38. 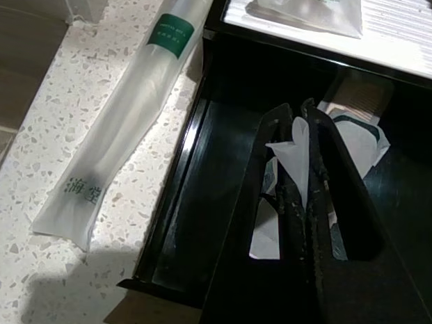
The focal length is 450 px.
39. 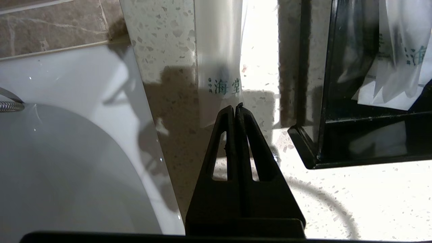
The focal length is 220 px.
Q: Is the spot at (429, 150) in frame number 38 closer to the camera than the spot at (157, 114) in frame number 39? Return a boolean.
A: False
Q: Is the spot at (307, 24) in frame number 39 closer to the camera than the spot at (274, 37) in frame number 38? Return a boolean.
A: True
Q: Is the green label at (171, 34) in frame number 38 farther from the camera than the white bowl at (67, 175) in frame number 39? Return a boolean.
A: False
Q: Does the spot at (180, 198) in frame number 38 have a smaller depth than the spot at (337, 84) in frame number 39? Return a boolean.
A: False
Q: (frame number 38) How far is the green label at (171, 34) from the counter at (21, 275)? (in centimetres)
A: 17 cm.
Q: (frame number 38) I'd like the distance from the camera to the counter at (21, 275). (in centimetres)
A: 26 cm.
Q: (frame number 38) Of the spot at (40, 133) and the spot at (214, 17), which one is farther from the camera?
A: The spot at (40, 133).
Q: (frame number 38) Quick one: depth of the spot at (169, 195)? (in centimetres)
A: 26 cm.
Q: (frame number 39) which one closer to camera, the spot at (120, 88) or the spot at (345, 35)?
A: The spot at (345, 35).
